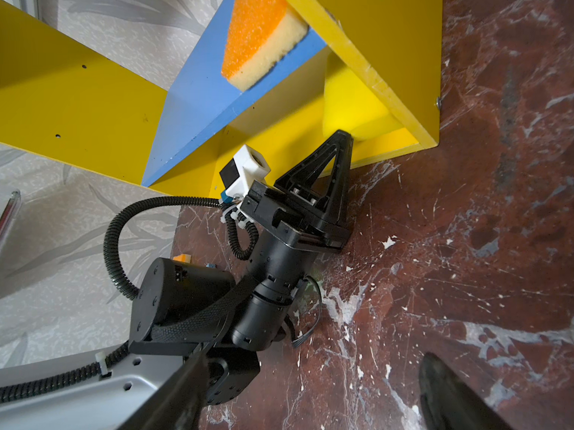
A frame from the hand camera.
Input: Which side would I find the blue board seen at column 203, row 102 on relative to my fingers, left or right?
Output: left
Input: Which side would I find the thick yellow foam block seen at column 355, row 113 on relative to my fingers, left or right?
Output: right
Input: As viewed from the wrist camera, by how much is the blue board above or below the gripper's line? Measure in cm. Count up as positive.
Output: +7.0
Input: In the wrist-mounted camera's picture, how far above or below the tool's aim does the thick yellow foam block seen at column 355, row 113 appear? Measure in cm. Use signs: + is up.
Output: +6.6
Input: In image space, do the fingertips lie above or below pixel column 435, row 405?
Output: above
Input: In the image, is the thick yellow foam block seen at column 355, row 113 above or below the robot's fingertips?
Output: above
